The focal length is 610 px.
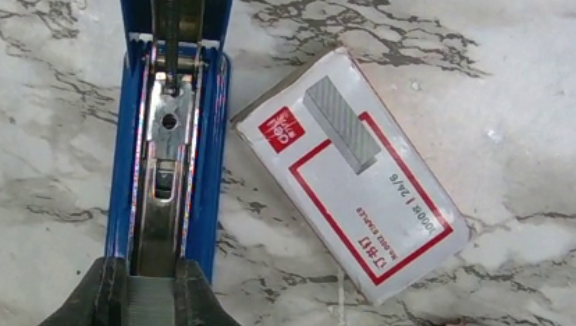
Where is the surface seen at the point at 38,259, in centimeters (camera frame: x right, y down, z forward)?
(-8.0, 3.1, 18.3)

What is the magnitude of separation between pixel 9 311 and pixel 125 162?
0.069 metres

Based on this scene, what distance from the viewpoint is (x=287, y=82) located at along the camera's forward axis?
0.175 m

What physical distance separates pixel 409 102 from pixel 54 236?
11.8 cm

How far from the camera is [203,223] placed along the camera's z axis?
178 millimetres

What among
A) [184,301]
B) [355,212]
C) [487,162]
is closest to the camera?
[184,301]

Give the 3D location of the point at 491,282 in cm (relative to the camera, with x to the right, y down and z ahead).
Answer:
(6.3, 3.8, 20.4)

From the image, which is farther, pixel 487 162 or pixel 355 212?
pixel 487 162

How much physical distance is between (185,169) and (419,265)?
0.073 meters

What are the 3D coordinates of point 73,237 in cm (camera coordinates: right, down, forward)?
(-6.8, 2.4, 18.4)

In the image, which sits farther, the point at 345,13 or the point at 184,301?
the point at 345,13

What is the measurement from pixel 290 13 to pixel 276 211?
0.060 meters

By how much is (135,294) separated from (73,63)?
7.5 centimetres

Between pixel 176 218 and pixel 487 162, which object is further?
pixel 487 162

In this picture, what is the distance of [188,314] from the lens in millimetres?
100

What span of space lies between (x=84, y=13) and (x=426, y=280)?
0.135 m

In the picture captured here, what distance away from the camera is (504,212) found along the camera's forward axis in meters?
0.202

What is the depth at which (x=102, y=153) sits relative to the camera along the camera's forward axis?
0.599 ft

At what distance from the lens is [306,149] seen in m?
0.176

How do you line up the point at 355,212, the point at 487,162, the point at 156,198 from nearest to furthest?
the point at 156,198 < the point at 355,212 < the point at 487,162

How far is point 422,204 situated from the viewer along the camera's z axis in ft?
0.594

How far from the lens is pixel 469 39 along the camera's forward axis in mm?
194

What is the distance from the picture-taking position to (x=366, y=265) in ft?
0.591
